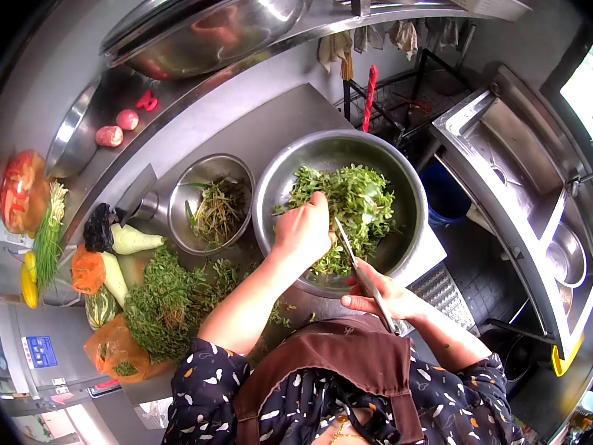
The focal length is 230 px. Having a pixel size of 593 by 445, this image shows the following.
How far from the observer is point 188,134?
2.201 ft

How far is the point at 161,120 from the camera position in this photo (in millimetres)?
293

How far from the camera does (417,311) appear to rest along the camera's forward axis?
279mm

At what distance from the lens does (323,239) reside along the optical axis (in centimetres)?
32.4

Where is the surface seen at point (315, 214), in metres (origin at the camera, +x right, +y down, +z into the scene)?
(0.026, -0.011, 0.322)

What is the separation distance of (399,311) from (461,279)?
4.329 ft

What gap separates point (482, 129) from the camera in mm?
753

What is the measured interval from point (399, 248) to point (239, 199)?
0.449 meters

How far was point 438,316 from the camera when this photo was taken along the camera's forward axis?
0.898 feet

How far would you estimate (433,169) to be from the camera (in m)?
0.900

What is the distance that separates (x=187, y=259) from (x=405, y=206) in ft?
2.218

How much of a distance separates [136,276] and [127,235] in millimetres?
201

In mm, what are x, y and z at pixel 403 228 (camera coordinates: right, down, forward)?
(263, 12, 516)

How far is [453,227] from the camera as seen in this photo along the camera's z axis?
3.601 feet

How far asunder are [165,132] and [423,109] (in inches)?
42.38

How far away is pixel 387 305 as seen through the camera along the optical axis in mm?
284

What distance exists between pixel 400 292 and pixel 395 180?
33.9 centimetres

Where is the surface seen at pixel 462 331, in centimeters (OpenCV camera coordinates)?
(26.7, 17.3, 26.3)

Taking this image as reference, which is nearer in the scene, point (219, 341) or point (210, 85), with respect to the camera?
point (219, 341)
